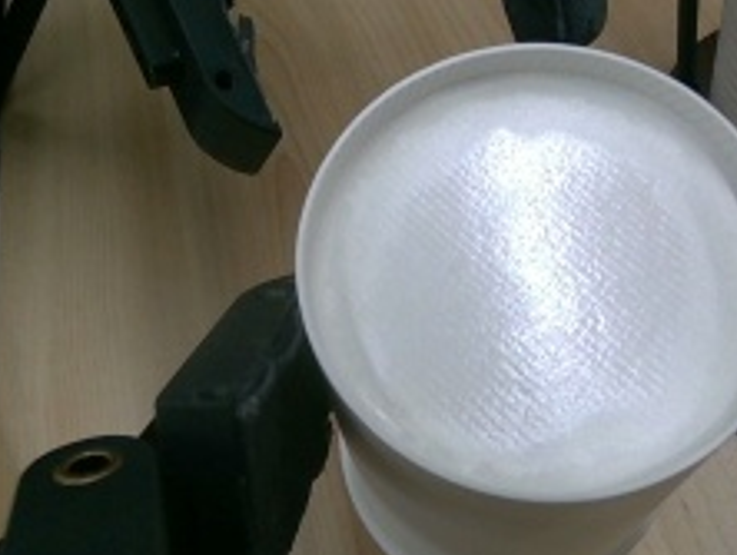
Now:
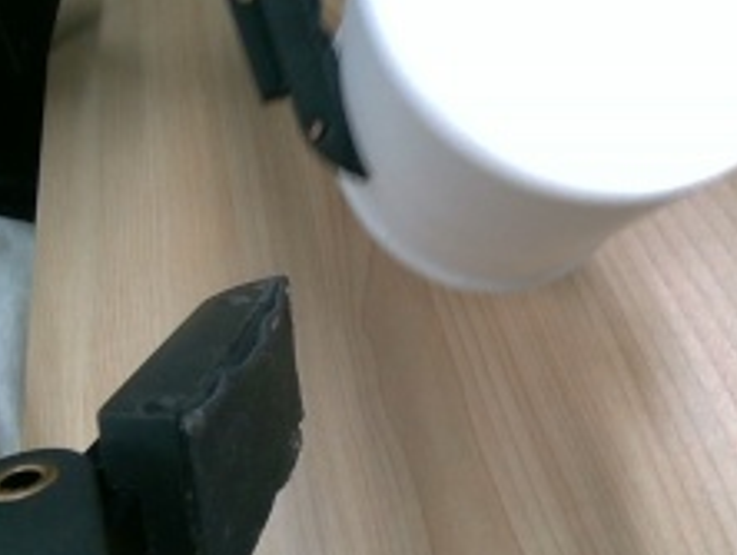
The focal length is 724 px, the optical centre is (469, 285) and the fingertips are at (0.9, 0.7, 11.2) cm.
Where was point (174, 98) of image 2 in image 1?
[123, 152]
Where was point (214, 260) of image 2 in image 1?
[164, 282]
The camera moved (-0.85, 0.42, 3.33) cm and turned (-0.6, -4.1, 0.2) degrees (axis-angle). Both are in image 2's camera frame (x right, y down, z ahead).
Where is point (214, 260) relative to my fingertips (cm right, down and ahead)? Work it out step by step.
Same point in image 1: (164, 282)
Lens distortion: small, but the parallax is too slight for a reliable depth
Depth ≈ 24.9 cm
Right of the camera = (x − centre x) × depth / focal length = (214 − 469) × 24.9 / 724 = -8.8 cm
Down from the camera = (y − centre y) × depth / focal length = (260 − 285) × 24.9 / 724 = -0.9 cm
From the fingertips = (right, down, depth) − fingertips = (-8.8, -0.9, 24.9) − (0.9, 0.7, 11.2) = (-9.7, -1.6, 13.7) cm
Between the fingers? no
